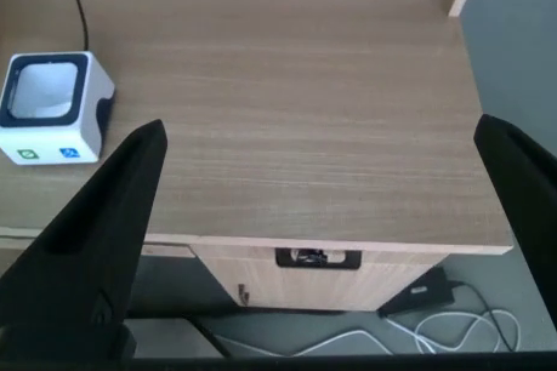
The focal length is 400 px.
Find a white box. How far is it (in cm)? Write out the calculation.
Pixel: (52, 115)
Endpoints: (51, 54), (55, 163)
Apparent size = sqrt((55 - 51)^2 + (163 - 54)^2) = 109 px
True size ≈ 12.1 cm
Depth = focal length * true size / apparent size = 400 * 12.1 / 109 = 44.4 cm
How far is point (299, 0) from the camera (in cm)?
58.7
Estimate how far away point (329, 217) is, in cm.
42.0
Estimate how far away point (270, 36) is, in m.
0.547
